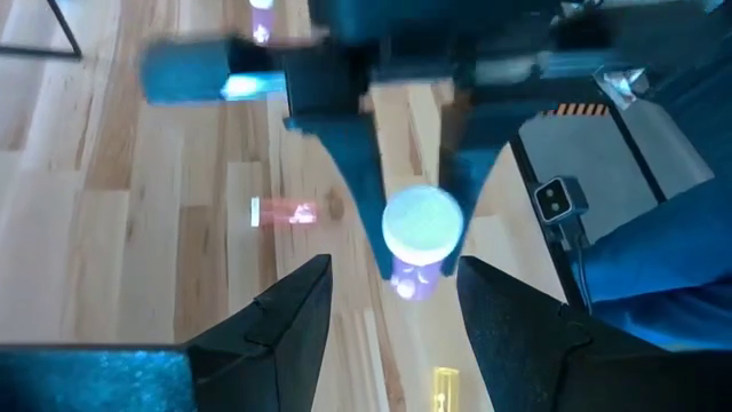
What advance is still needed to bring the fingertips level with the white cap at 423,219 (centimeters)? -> 1.6
